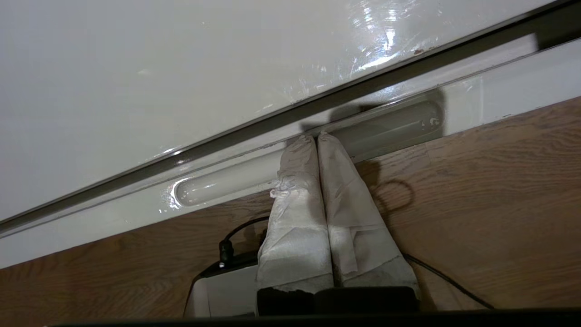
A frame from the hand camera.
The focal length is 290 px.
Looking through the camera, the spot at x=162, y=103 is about 16 cm away.
